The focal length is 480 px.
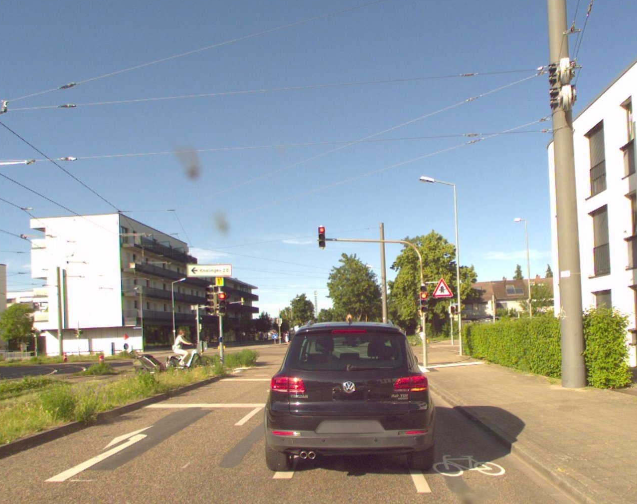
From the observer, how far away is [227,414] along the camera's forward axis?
8.83m

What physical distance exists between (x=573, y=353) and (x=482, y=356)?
9975 millimetres

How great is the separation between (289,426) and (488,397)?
241 inches

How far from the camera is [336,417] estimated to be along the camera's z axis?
186 inches

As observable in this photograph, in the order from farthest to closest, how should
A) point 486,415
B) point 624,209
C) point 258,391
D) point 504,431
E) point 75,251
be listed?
point 75,251
point 624,209
point 258,391
point 486,415
point 504,431

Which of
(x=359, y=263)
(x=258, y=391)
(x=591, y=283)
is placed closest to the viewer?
(x=258, y=391)

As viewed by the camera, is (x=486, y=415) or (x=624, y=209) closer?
(x=486, y=415)

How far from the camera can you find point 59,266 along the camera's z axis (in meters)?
59.9

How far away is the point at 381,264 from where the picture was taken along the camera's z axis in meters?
51.9

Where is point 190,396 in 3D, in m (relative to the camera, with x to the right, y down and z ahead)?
(-3.02, 3.42, 11.41)

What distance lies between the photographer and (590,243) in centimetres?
1717

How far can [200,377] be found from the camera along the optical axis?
14859 mm

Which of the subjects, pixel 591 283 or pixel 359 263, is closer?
pixel 591 283

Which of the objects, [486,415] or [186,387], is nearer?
[486,415]

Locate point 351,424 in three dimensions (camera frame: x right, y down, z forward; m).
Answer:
(0.34, 1.76, 4.79)

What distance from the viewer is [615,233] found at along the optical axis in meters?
15.4

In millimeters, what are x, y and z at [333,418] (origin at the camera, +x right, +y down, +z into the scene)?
(152, 1592, 4505)

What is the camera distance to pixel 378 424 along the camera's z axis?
4.54 meters

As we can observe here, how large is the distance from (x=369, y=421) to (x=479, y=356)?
16.8 meters

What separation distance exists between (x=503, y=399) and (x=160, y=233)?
67.3 meters

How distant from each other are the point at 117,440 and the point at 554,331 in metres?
10.1

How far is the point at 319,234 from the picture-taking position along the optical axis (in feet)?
65.1

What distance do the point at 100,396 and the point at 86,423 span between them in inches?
94.1
